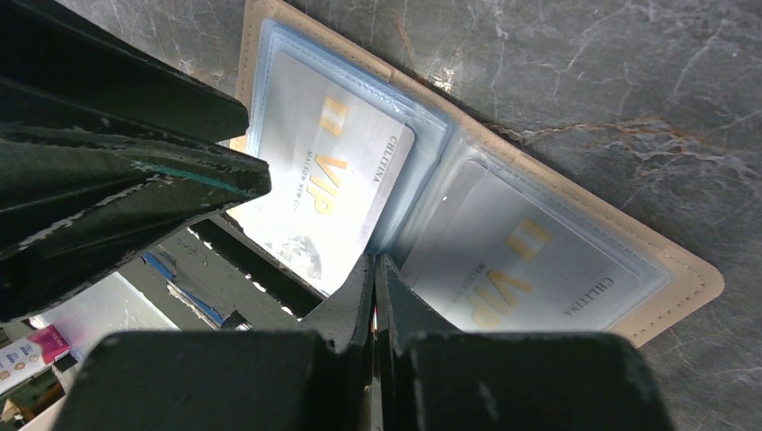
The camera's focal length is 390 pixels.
Question: For the longest reach from an image edge to the card holder located at 522,256, should the arm enter from the left or right edge?
a: left b: right
Answer: a

Question: If the robot kept only the right half of the image, would the part of the card holder located at 522,256 still be visible?
a: no b: yes
Answer: b

